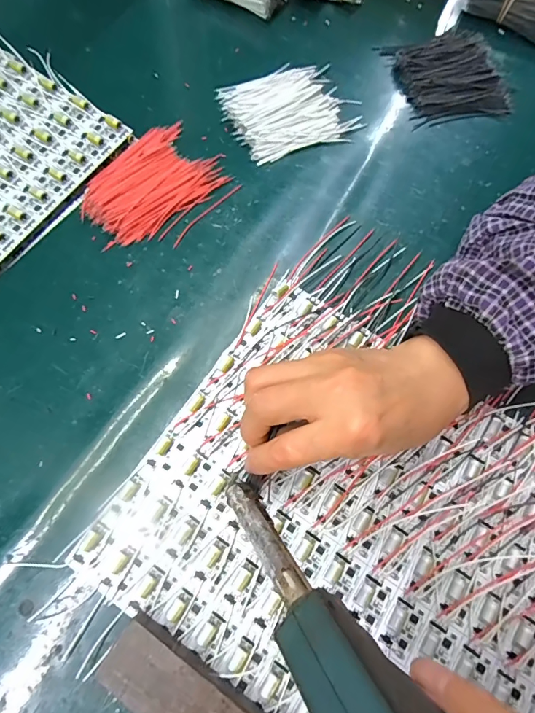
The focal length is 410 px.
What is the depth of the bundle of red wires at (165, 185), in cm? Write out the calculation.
Edges: (107, 249), (219, 156)
Physical size ≈ 12.2 cm
Apparent size = sqrt((219 - 107)^2 + (249 - 156)^2) = 146 px
Depth = focal length * physical size / apparent size = 410 * 12.2 / 146 = 34.3 cm
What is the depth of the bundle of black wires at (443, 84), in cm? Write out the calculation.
Edges: (376, 48), (510, 112)
Physical size ≈ 14.4 cm
Apparent size = sqrt((510 - 376)^2 + (112 - 48)^2) = 148 px
Depth = focal length * physical size / apparent size = 410 * 14.4 / 148 = 39.9 cm
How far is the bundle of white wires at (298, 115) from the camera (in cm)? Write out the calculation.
Edges: (236, 136), (358, 101)
Physical size ≈ 11.7 cm
Apparent size = sqrt((358 - 236)^2 + (136 - 101)^2) = 127 px
Depth = focal length * physical size / apparent size = 410 * 11.7 / 127 = 37.8 cm
